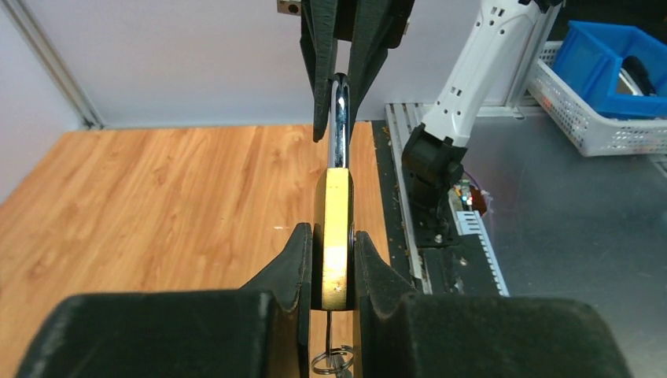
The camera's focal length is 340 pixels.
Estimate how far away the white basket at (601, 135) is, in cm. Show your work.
Actual size ≈ 27.2 cm
Edge pixels: (533, 70), (646, 153)
Size in pixels = sqrt((646 - 533)^2 + (153 - 70)^2) = 140 px
Depth = focal length * actual size / size in pixels = 340 * 27.2 / 140 = 66.1 cm
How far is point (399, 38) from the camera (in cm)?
20.6
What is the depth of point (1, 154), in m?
0.630
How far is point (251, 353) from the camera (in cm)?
3.7
